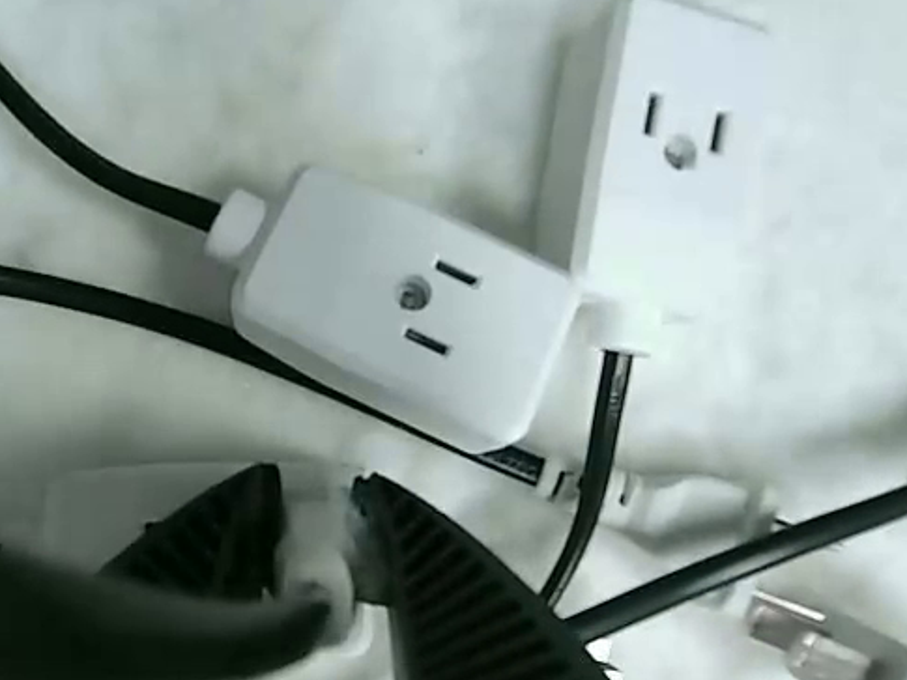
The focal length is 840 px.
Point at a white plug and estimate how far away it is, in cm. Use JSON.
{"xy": [646, 193], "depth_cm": 12.7}
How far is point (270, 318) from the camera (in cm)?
11.8
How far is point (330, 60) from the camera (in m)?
0.138
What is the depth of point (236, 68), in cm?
13.7
